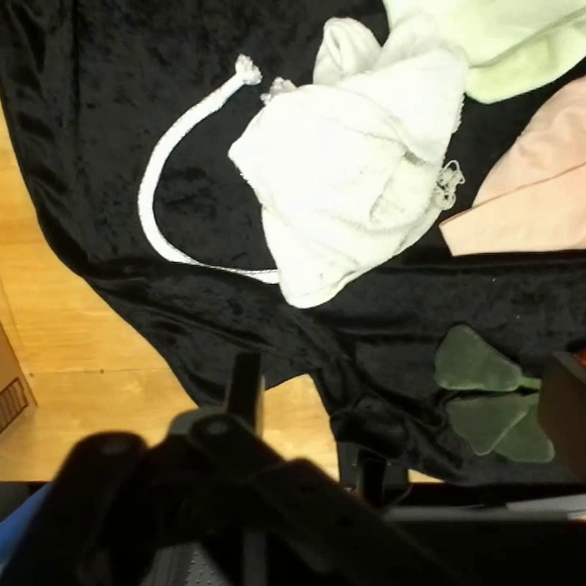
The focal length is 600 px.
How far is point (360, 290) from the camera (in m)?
0.58
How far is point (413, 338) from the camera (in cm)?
59.2
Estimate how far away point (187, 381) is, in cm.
64.4
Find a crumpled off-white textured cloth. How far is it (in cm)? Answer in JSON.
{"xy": [347, 175], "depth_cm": 46.8}
